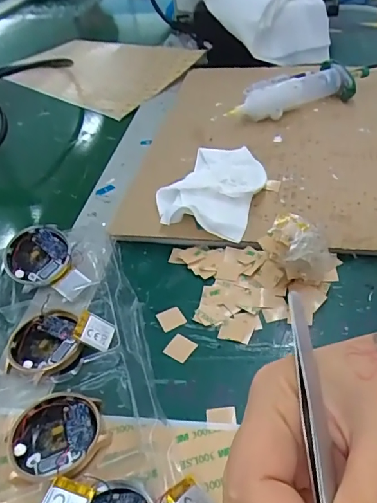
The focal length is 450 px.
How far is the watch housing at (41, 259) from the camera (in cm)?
31.3
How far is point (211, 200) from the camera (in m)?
0.349
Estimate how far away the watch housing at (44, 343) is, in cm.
26.7
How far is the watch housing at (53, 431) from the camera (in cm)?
22.4
